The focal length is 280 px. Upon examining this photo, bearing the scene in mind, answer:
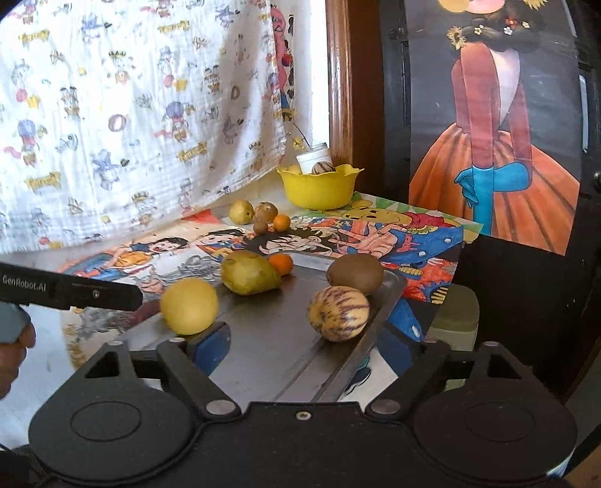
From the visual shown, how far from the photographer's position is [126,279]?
347 millimetres

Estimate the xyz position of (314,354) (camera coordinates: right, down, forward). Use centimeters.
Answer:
(0.9, 8.0, 22.5)

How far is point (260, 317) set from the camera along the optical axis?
27.9 centimetres

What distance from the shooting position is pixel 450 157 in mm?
743

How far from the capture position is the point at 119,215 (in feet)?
1.358

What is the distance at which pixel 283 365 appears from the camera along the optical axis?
0.216 metres

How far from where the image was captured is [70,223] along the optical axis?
13.78 inches

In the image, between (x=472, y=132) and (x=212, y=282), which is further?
(x=472, y=132)

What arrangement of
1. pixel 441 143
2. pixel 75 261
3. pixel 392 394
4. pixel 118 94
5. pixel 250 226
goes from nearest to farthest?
pixel 392 394 < pixel 118 94 < pixel 75 261 < pixel 250 226 < pixel 441 143

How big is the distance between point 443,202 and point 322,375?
0.793 meters

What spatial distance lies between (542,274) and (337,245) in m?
0.735

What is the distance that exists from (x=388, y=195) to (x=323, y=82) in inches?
17.31

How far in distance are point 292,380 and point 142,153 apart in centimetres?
45.2

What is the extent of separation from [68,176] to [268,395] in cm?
45.4

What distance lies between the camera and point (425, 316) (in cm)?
26.6

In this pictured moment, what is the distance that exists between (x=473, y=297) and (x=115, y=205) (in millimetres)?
928

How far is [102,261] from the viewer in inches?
15.61

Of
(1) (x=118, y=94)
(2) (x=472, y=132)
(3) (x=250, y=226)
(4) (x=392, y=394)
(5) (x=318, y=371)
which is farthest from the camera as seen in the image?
(2) (x=472, y=132)

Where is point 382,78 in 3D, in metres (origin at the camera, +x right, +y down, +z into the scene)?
(0.263, -0.600, 0.770)

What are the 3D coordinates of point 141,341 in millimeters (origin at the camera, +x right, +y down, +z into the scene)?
(-155, 79, 229)

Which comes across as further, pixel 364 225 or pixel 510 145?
pixel 510 145

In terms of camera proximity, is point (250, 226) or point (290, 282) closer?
point (290, 282)

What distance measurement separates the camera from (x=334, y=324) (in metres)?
0.219
